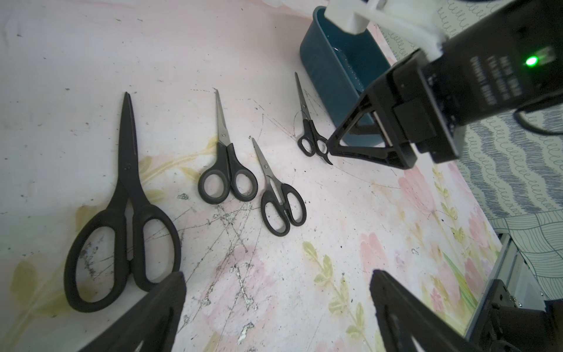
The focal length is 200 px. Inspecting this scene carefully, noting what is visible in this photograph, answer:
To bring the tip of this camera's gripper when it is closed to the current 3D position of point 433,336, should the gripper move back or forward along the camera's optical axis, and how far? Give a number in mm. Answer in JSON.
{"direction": "back", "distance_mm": 33}

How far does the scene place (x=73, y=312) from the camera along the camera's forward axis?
0.13 m

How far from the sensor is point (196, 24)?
27.6 centimetres

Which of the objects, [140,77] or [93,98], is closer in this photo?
[93,98]

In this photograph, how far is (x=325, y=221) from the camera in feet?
0.86

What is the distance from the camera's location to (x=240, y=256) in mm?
198

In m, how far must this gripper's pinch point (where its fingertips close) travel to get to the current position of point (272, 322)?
0.13

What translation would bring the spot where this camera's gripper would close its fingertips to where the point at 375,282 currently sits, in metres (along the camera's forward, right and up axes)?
(0.002, 0.048, -0.001)

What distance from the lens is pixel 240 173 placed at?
22.5 centimetres

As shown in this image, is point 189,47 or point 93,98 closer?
point 93,98

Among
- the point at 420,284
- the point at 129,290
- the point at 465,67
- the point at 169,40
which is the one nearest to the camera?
the point at 465,67

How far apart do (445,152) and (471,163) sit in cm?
64.1

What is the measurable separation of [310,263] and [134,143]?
21.8cm

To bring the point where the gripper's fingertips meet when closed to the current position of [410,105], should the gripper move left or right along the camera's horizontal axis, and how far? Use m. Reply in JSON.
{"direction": "right", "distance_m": 0.083}

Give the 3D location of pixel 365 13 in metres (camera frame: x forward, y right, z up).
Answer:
(0.142, 0.064, 0.106)

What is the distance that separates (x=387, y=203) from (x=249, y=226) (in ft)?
0.82

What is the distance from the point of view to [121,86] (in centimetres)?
20.1

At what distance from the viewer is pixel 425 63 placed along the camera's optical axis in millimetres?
121

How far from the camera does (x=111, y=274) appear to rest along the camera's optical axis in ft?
0.49

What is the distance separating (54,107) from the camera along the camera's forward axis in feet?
0.55

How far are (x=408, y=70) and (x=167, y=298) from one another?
0.17 metres

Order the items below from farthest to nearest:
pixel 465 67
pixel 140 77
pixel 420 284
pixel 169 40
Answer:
pixel 420 284
pixel 169 40
pixel 140 77
pixel 465 67

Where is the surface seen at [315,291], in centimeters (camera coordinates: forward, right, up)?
(22.2, 4.2, -12.6)

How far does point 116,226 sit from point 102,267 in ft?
0.10

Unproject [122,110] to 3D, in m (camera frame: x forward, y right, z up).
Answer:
(0.189, -0.148, 0.055)

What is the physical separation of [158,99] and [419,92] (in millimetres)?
236

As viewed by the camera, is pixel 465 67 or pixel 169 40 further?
pixel 169 40
